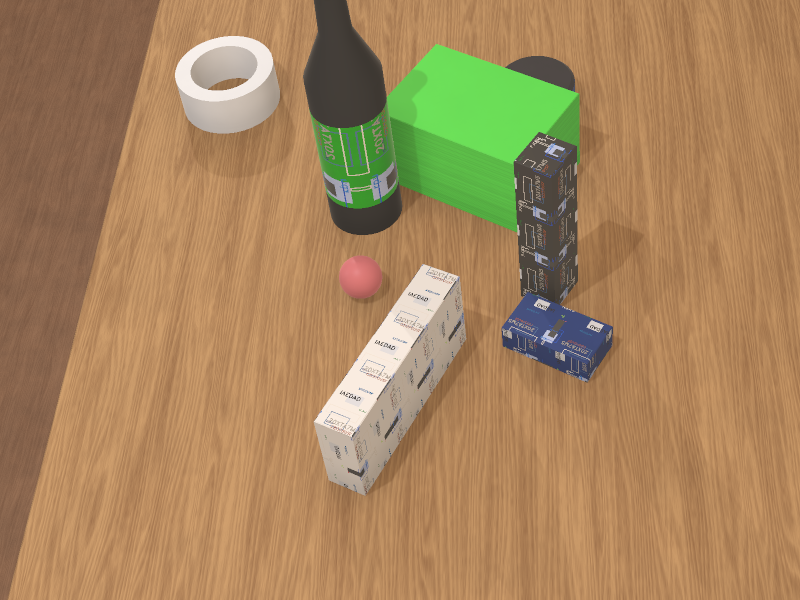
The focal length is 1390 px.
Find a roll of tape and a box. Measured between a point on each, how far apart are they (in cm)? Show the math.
Roll of tape: pixel (222, 67), depth ≈ 160.1 cm
Box: pixel (473, 130), depth ≈ 137.4 cm
Difference across the image ≈ 29.5 cm
Depth difference = 160.1 - 137.4 = 22.7 cm
Straight-line distance = sqrt(difference across the image^2 + depth difference^2) = sqrt(29.5^2 + 22.7^2) = 37.2 cm
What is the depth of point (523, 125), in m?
1.37
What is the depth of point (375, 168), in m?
1.37
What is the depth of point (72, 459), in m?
1.29
